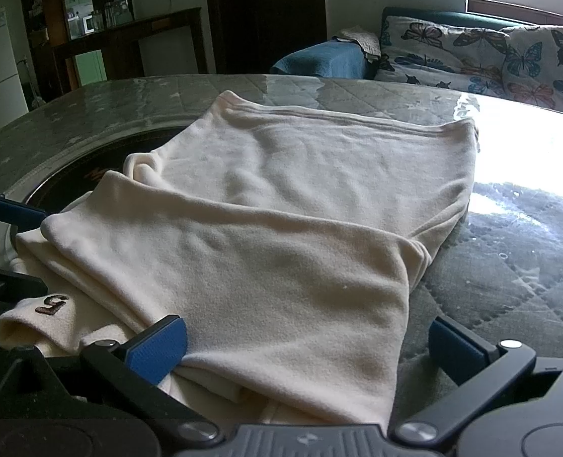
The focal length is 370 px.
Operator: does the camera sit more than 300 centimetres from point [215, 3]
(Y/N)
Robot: N.
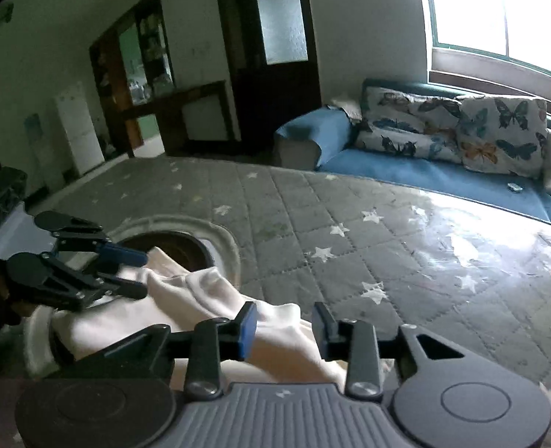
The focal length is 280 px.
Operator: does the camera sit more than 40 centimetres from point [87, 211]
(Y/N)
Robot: Y.
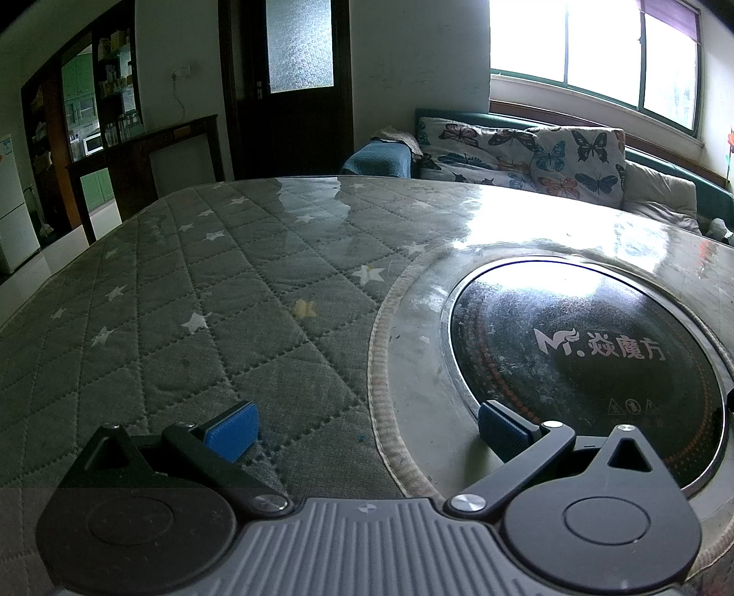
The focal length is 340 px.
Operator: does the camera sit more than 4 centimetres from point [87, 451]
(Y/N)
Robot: Y.
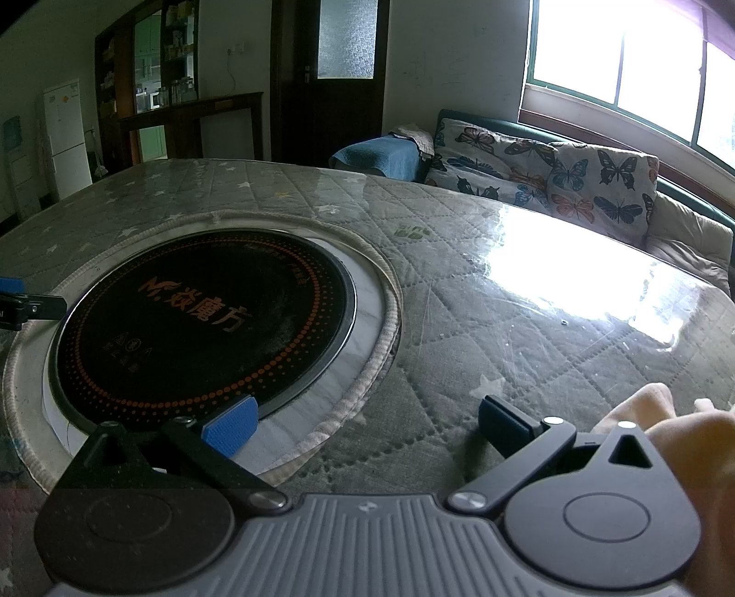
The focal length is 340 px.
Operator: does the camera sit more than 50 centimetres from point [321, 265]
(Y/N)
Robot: N.
